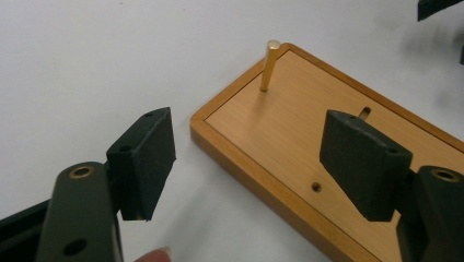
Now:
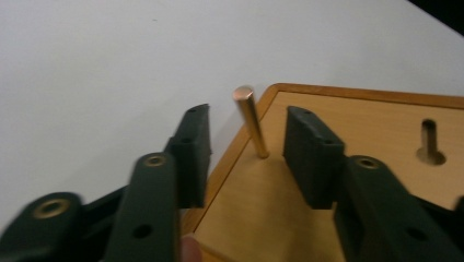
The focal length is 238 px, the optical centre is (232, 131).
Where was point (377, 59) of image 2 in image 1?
[372, 24]
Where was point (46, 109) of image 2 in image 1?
[115, 62]
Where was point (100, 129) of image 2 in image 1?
[146, 72]
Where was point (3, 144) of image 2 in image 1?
[94, 79]
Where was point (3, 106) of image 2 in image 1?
[93, 60]
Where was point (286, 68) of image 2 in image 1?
[283, 34]
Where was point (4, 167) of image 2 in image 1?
[94, 90]
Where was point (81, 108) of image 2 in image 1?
[135, 61]
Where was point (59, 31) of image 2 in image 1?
[123, 20]
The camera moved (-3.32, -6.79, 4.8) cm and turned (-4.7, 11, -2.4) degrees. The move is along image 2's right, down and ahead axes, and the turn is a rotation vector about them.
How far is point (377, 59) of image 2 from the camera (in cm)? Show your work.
In image 1: (372, 24)
Lens distortion: small
Without the rotation = (372, 24) rotated by (4.7, -11, 2.4) degrees = (324, 15)
Parallax in x = 324 - 377 = -53 px
Pixels from centre = 324 - 232 = 92 px
Depth = (focal length × move right - pixels from centre × move ahead) / parallax = (238 × (-3.32) - 92 × 4.8) / (-53) = (-790.16 - 441.6) / (-53) = -1231.76 / (-53) = 23.2 cm
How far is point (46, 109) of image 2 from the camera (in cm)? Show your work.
In image 1: (115, 62)
Lens distortion: small
Without the rotation = (115, 62) rotated by (4.7, -11, 2.4) degrees = (51, 23)
Parallax in y = 23 - 109 = -86 px
Pixels from centre = 23 - 131 = -108 px
Depth = (focal length × move down - pixels from centre × move ahead) / parallax = (238 × (-6.79) - (-108) × 4.8) / (-86) = (-1616.02 - (-518.4)) / (-86) = -1097.62 / (-86) = 12.8 cm
